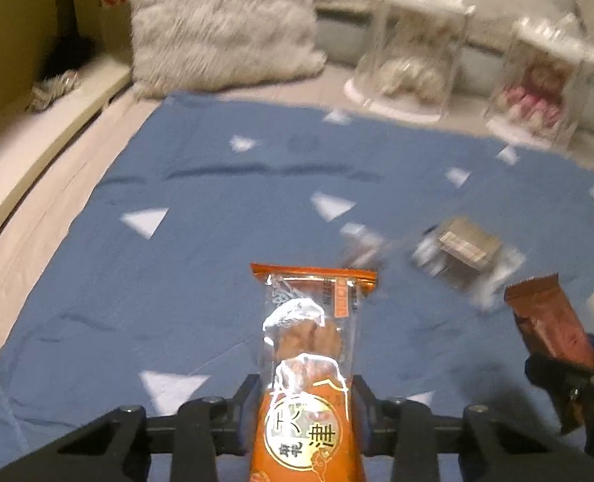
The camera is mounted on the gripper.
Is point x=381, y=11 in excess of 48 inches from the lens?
no

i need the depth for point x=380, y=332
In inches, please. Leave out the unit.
10.6

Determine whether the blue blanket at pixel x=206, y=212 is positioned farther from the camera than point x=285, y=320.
yes

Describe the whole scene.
A black gripper is at the bottom of the view, with an orange and clear snack packet between its jaws. Other small wrapped items lie on a blue cloth with white shapes. Behind the cloth are a fluffy pale cushion and two clear containers holding pink and white things.

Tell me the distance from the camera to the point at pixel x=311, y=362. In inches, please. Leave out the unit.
5.2

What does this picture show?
It shows a gripper at a packaged snack over a patterned cloth, with other wrapped items and a cushion further back.

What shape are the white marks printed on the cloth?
They are triangles.

